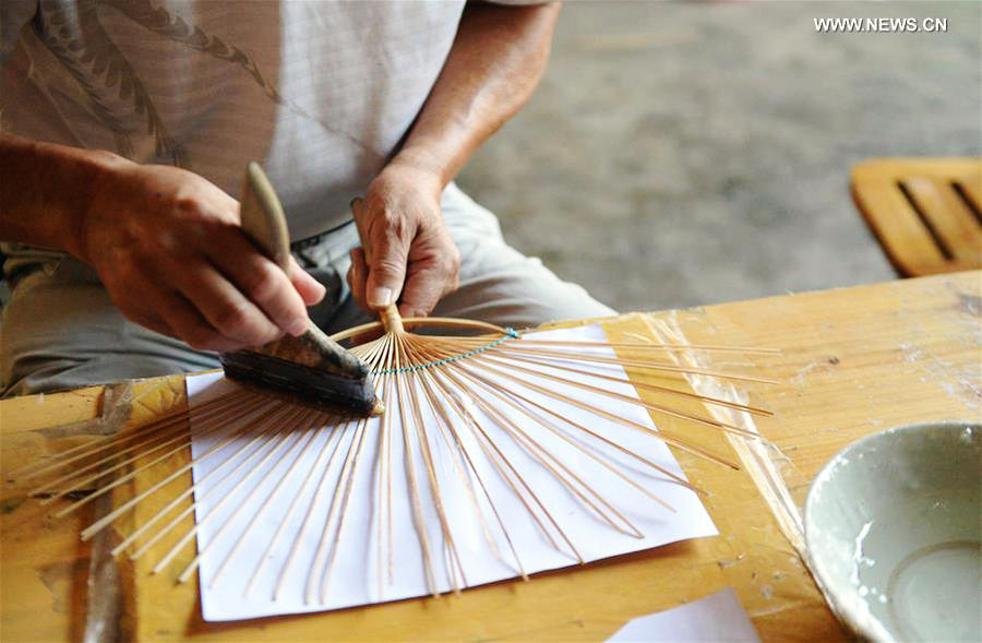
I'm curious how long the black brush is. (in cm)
around 17.9 cm

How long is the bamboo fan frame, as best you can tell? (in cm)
around 53.2 cm

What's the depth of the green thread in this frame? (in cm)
around 105.1 cm

